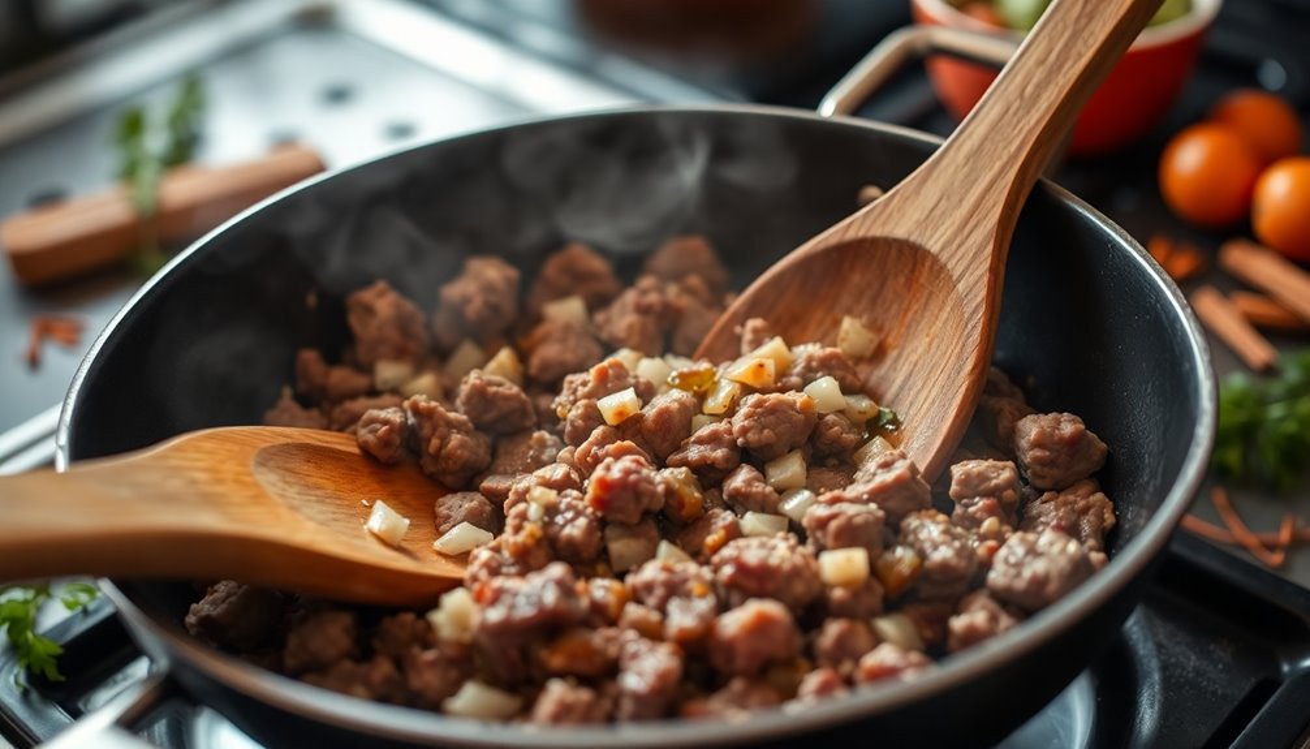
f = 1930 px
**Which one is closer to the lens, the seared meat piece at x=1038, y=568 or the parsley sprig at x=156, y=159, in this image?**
I'd say the seared meat piece.

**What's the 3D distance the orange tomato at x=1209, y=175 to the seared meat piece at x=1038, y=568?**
Roughly 22.3 cm.

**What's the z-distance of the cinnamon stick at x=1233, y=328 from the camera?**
It's roughly 55.4 cm from the lens.

